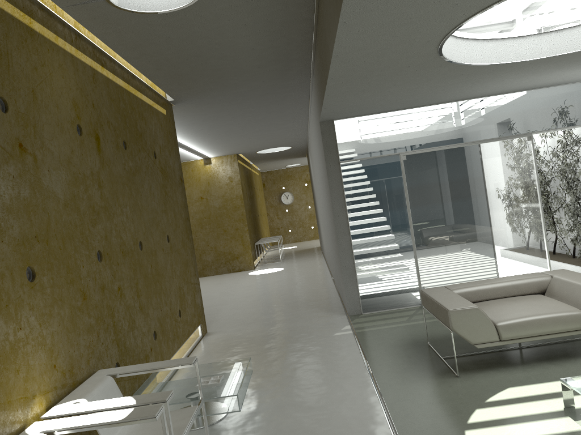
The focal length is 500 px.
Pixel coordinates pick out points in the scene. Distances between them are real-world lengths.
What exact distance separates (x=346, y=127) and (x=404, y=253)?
191cm

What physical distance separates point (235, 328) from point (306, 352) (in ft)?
6.33

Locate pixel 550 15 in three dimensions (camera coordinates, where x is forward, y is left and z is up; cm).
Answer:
(453, -234, 183)

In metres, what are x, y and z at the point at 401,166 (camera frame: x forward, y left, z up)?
(6.82, -1.50, 0.70)

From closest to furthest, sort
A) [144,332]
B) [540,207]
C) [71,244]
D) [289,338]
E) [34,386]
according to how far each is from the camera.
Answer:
[34,386], [71,244], [144,332], [289,338], [540,207]

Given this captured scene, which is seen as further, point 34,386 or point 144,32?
point 144,32

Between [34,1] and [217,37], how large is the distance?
65.5 inches

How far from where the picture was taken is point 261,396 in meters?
4.42

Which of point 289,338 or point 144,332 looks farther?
point 289,338

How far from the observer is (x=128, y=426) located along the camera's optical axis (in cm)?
324

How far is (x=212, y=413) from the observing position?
12.3 feet

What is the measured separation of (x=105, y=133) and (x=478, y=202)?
190 inches

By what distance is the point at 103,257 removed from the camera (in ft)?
13.2

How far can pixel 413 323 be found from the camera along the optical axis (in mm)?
6045

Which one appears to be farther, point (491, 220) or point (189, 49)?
point (491, 220)

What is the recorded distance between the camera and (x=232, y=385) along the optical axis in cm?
393

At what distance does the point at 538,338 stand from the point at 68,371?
3.59 m

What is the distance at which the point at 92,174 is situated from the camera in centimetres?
404

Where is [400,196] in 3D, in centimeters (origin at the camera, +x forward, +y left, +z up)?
(688, -150, 28)

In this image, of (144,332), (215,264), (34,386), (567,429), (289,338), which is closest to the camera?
(34,386)

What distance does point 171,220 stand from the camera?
6.19 meters

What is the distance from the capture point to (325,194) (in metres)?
8.34

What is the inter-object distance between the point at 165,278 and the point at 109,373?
7.20 feet
